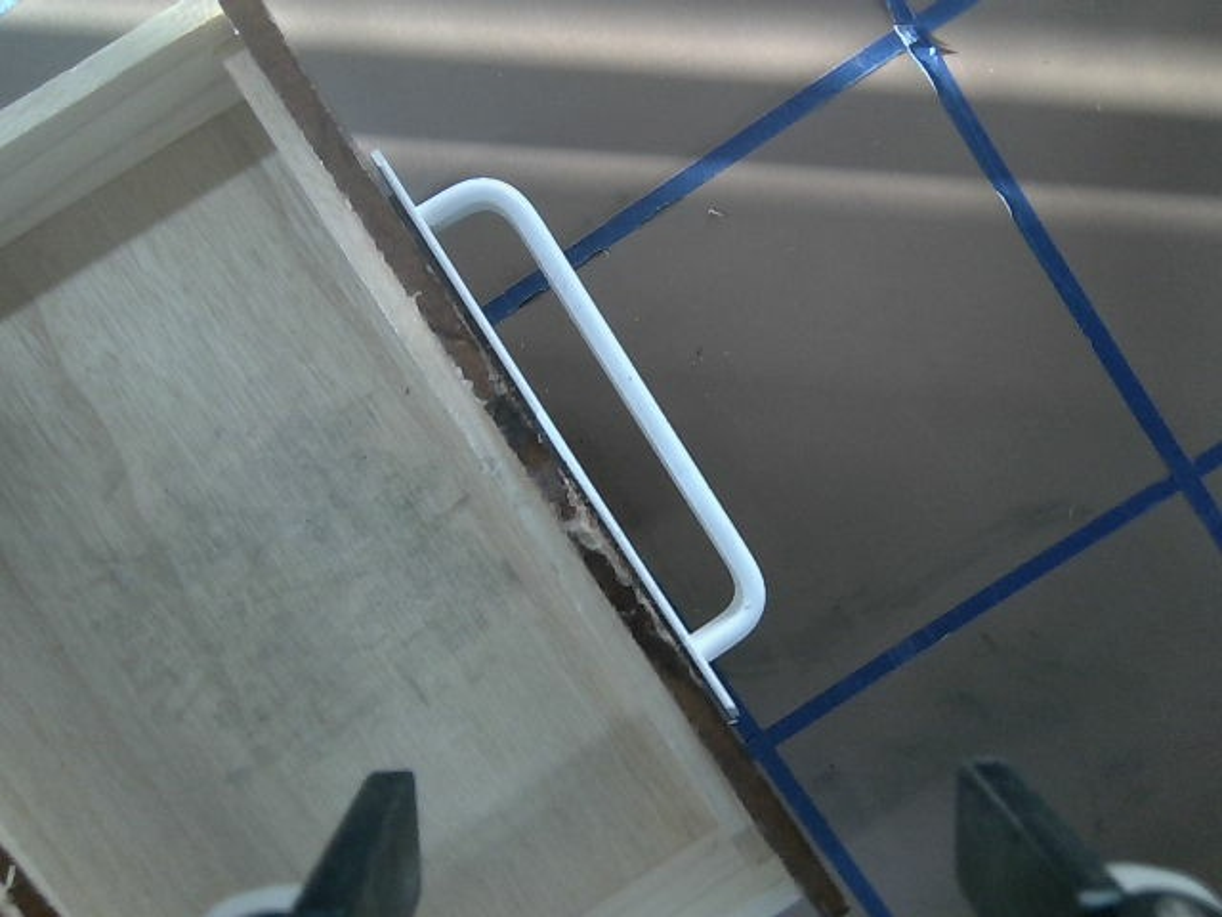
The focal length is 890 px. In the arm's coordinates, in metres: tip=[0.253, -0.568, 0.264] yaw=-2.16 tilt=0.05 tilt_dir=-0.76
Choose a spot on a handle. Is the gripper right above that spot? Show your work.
Handle: pixel (482, 195)
Going straight down, the gripper lands at: (658, 652)
Offset right in the picture ≈ -0.048 m
Offset up in the picture ≈ 0.131 m
Picture right, in the arm's axes = (cos(yaw), sin(yaw)) = (cos(-2.16), sin(-2.16)) = (-0.556, -0.831)
Picture up, in the arm's axes = (-sin(yaw), cos(yaw)) = (0.831, -0.556)
Move = offset right × picture right + offset up × picture up = -0.048 × (-0.556, -0.831) + 0.131 × (0.831, -0.556) = (0.136, -0.033) m
New position = tip + move = (0.253, -0.568) + (0.136, -0.033) = (0.389, -0.601) m
Length of the move = √(0.136² + (-0.033)²) = 0.140 m
Lined up (within 0.02 m)? 0.140 ≥ 0.02, so no
